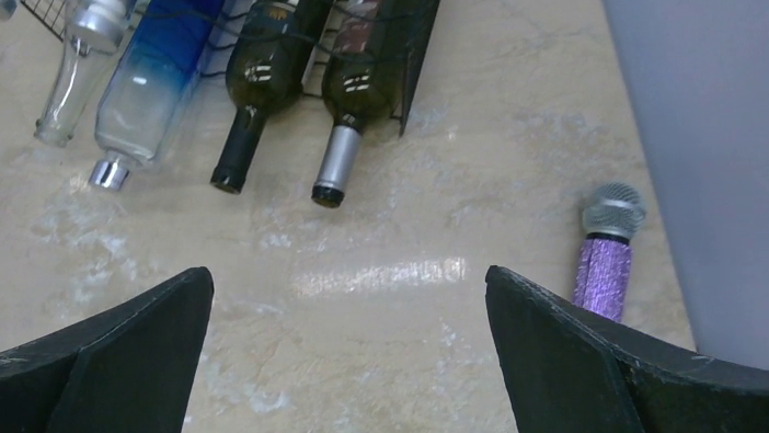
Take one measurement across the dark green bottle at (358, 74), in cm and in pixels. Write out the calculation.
Real size ≈ 7.0 cm
Endpoints: (327, 68), (402, 84)
Apparent size = √((402 − 327)² + (84 − 68)²) = 77 px
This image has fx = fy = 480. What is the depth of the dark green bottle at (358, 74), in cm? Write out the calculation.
Distance = focal length × real size ÷ apparent size = 480 × 7.0 ÷ 77 = 43.6 cm
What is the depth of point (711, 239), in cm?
42.4
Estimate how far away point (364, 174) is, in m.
0.476
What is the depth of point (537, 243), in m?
0.452
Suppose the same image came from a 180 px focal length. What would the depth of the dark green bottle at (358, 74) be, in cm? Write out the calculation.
Distance = focal length × real size ÷ apparent size = 180 × 7.0 ÷ 77 = 16.4 cm
